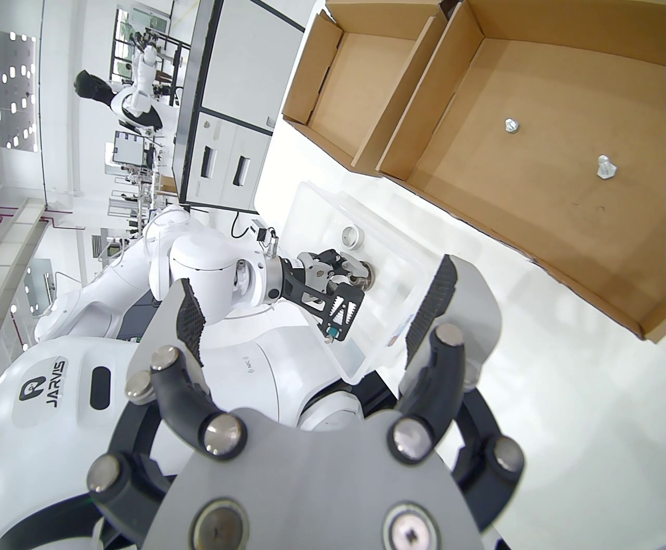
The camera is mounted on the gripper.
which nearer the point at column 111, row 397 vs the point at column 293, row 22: point at column 111, row 397
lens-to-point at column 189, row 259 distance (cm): 27.3
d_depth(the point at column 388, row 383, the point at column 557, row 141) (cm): 17.5
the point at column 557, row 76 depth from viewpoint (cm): 23.2
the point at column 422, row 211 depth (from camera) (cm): 36.6
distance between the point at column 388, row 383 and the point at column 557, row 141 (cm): 39.4
